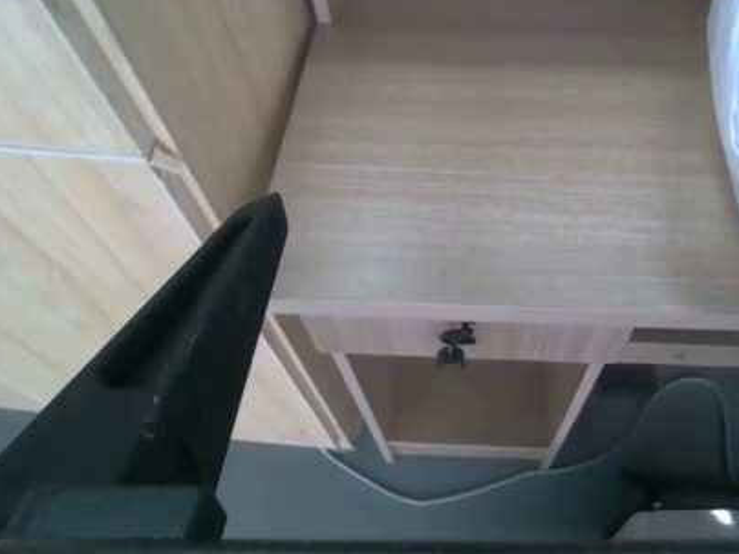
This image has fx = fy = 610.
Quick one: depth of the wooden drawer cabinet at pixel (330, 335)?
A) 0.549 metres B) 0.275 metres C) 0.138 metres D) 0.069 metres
A) 0.549 metres

